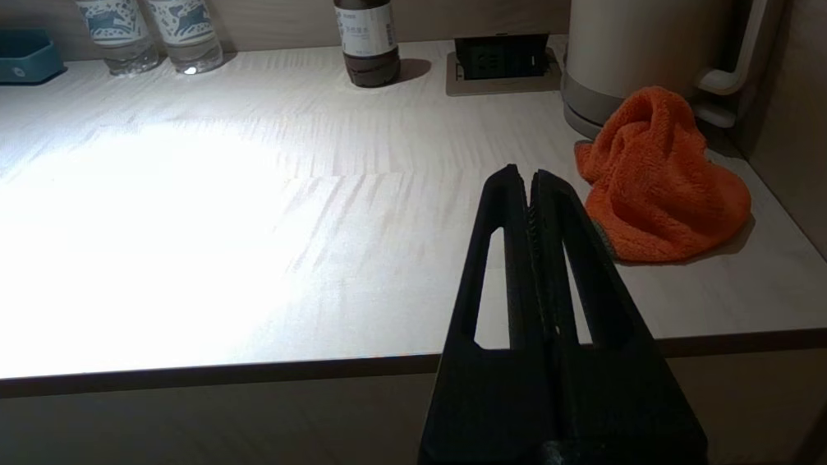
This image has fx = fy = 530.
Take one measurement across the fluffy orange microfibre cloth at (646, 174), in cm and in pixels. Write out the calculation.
Physical size ≈ 12.5 cm
Endpoints: (608, 119), (701, 252)
Size in pixels = √((701 − 608)² + (252 − 119)²) = 162 px
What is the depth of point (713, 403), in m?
0.366
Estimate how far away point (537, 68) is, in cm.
63.2
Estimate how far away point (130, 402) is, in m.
0.338
